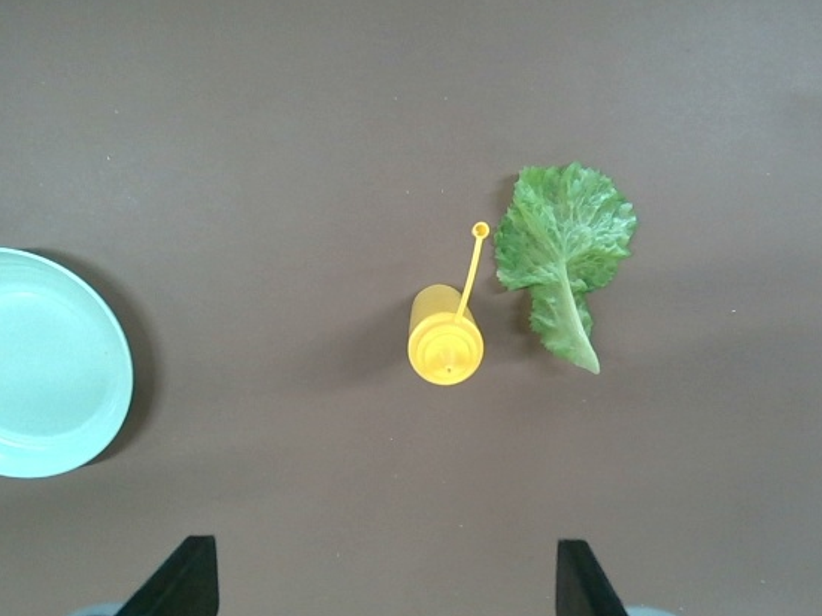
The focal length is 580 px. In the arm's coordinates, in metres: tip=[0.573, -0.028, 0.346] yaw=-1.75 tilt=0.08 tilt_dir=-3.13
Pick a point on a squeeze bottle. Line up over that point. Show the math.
Squeeze bottle: pixel (443, 340)
Going straight down, the gripper lands at: (407, 335)
Offset right in the picture ≈ 0.024 m
Offset up in the picture ≈ 0.023 m
Picture right, in the arm's axes = (cos(yaw), sin(yaw)) = (cos(-1.75), sin(-1.75)) = (-0.178, -0.984)
Picture up, in the arm's axes = (-sin(yaw), cos(yaw)) = (0.984, -0.178)
Move = offset right * picture right + offset up * picture up = 0.024 * (-0.178, -0.984) + 0.023 * (0.984, -0.178) = (0.018, -0.028) m
Goal = tip + move = (0.573, -0.028) + (0.018, -0.028) = (0.591, -0.056) m
Distance to move = sqrt(0.018^2 + (-0.028)^2) = 0.033 m
Lined up before the move (within 0.02 m)? 0.033 >= 0.02, so no
